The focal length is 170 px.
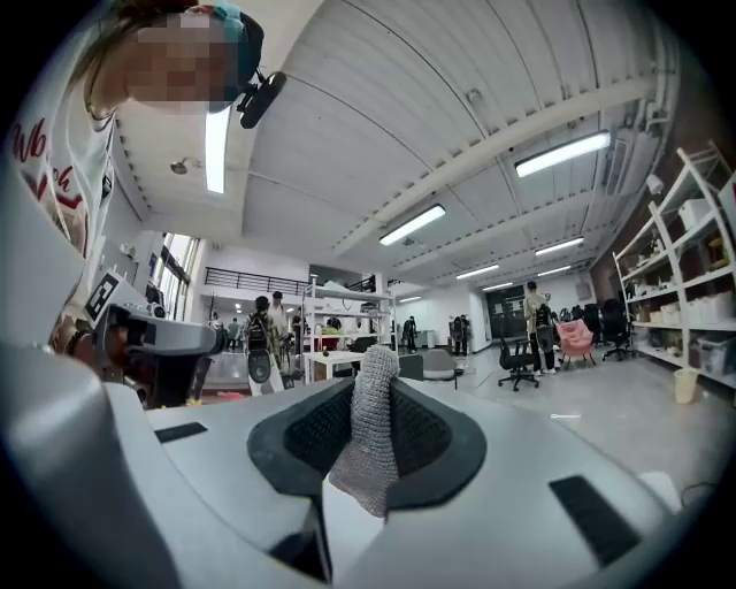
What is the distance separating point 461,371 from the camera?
3369mm

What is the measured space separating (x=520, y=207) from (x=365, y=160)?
277.8 centimetres

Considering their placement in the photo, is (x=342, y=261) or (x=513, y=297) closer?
(x=342, y=261)

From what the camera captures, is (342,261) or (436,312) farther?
(436,312)

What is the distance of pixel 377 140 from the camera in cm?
148.7

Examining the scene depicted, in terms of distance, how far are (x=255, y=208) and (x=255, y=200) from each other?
213 millimetres

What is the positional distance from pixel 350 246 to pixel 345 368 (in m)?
2.305

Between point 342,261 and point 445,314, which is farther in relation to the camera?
point 445,314

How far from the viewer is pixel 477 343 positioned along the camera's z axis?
4.832 m

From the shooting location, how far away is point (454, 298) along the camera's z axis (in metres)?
4.958

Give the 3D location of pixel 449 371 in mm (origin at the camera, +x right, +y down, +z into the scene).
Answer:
(1000, 1007, 2019)

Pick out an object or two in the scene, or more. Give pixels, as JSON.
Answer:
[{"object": "cloth", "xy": [370, 450]}]

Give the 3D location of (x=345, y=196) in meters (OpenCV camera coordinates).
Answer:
(-0.376, -1.405, 2.307)

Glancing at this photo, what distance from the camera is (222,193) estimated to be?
1.854 m

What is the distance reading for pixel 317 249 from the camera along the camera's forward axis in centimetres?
384.3

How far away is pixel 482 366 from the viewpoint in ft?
11.798

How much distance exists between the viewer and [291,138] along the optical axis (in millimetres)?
1353

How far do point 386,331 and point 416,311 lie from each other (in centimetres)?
149.1
